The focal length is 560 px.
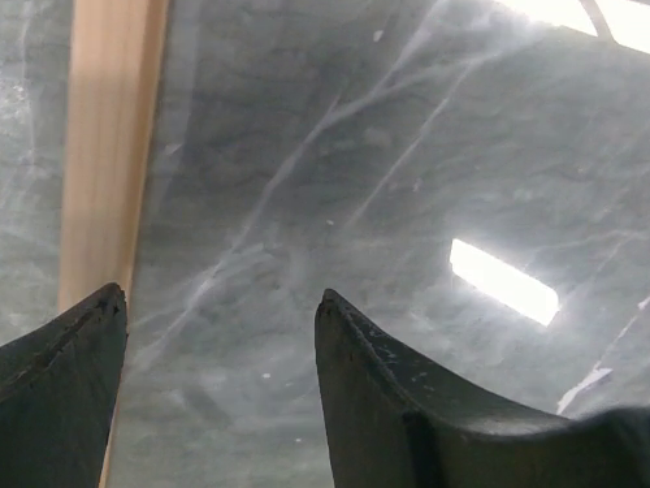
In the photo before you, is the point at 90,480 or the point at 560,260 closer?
the point at 90,480

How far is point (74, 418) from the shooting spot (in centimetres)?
9.8

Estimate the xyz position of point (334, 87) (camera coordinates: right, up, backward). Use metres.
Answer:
(0.002, 0.043, -0.155)

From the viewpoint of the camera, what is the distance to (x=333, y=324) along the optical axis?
4.77 inches

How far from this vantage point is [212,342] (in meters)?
0.19

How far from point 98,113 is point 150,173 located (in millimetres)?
22

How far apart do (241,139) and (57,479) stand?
3.83 inches

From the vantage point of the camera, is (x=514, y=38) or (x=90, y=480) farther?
(x=514, y=38)

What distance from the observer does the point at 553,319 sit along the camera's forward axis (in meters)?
0.24

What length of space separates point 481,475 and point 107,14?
0.403ft

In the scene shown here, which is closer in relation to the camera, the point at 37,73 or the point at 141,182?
the point at 37,73

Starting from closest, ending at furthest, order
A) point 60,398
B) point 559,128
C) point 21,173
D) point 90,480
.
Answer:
point 60,398, point 90,480, point 21,173, point 559,128

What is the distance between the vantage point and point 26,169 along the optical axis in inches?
5.52

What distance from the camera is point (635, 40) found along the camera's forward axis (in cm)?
17.5

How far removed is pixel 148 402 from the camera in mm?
201

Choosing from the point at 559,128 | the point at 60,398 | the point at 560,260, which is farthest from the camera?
the point at 560,260

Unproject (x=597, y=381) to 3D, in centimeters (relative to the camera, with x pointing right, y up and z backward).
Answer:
(12.1, -6.2, -27.4)

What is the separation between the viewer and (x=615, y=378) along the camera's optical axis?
0.904 ft

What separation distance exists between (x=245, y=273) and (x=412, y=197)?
0.193ft

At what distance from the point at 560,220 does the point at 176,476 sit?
0.18 meters

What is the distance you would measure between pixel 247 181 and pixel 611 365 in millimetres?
195

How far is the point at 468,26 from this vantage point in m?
0.16

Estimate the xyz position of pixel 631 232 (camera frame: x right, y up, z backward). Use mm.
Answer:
(110, 5, -222)
